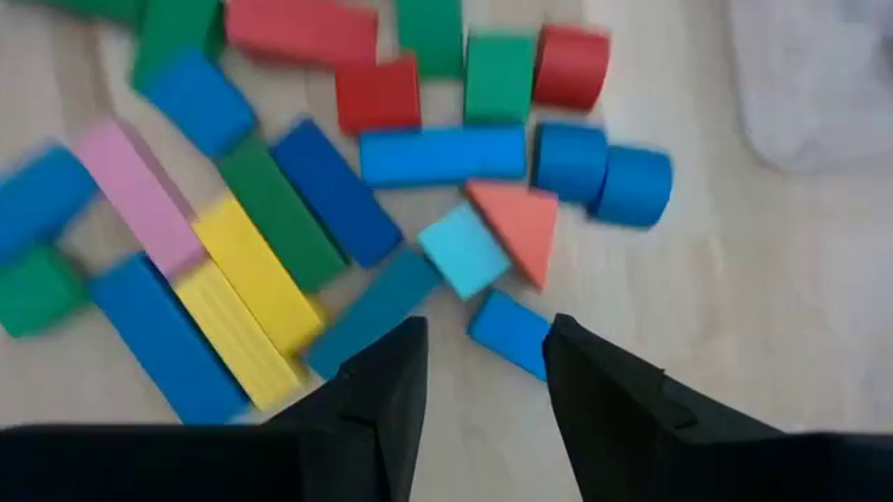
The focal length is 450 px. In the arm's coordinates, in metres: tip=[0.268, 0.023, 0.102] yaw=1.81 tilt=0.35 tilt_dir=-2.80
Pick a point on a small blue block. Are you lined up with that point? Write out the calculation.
Small blue block: pixel (509, 335)
Where the gripper would land: (480, 291)
Gap right in the picture ≈ 0.013 m
Gap up in the picture ≈ -0.021 m
Picture right, in the arm's axes = (cos(yaw), sin(yaw)) = (cos(1.81), sin(1.81)) = (-0.237, 0.972)
Picture up, in the arm's axes = (-sin(yaw), cos(yaw)) = (-0.972, -0.237)
Move = gap right × picture right + gap up × picture up = 0.013 × (-0.237, 0.972) + (-0.021) × (-0.972, -0.237) = (0.017, 0.018) m
New position = tip + move = (0.268, 0.023) + (0.017, 0.018) = (0.285, 0.041) m
Length of the move = √(0.017² + 0.018²) = 0.025 m
Lined up (within 0.02 m)? 0.025 ≥ 0.02, so no
